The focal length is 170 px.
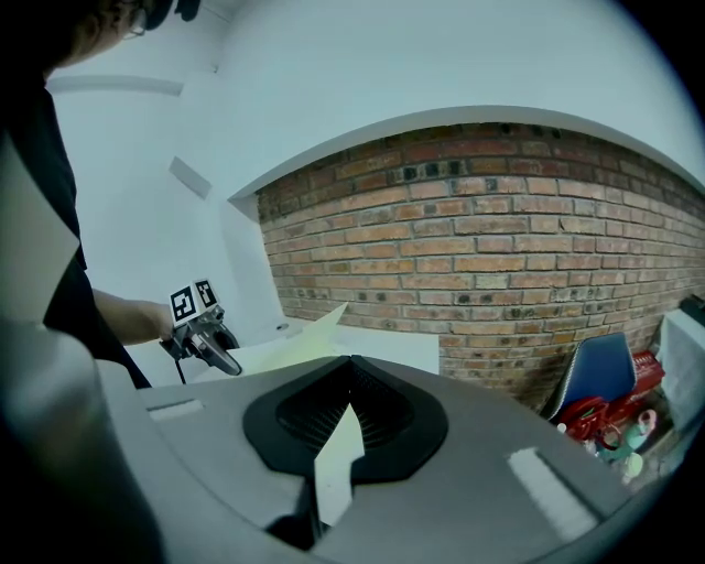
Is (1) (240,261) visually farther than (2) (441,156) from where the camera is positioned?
Yes

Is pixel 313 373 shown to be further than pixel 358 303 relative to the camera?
No

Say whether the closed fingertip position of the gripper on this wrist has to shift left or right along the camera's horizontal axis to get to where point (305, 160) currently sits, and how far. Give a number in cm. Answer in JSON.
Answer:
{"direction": "left", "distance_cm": 15.0}

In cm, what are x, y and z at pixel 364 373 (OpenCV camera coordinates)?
(0.6, 5.6, 8.7)

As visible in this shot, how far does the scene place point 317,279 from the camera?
0.719m

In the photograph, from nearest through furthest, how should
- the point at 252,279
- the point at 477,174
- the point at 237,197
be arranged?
the point at 477,174, the point at 237,197, the point at 252,279

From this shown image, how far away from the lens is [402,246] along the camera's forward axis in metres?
0.530

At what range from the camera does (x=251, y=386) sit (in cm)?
6.1

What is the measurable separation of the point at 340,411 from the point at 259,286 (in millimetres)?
848

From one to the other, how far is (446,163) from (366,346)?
2.171ft

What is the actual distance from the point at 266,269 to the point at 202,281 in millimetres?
586

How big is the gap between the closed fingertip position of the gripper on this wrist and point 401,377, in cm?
4.4

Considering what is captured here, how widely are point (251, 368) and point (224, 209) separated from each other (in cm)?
71.8

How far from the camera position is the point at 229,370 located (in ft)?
0.789

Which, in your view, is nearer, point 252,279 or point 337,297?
point 337,297

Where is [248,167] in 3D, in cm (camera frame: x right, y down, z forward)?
(-39.6, -40.7, 50.0)

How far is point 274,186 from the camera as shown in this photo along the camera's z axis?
2.180ft

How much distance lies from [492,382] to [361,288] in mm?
725

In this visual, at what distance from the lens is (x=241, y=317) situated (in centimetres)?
71.4

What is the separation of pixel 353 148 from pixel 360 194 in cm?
16.7

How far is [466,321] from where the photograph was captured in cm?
50.9

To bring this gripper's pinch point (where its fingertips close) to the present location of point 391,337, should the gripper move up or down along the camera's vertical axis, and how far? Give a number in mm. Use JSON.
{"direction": "down", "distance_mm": 187}

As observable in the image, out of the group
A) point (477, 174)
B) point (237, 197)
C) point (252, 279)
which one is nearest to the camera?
point (477, 174)

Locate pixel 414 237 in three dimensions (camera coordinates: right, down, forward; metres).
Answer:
(0.196, -0.122, 0.505)

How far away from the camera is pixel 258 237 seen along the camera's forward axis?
2.542ft

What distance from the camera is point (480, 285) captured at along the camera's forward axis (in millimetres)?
458

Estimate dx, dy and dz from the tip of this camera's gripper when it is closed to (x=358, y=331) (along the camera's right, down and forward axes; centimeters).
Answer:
(2.9, 18.3, 57.7)
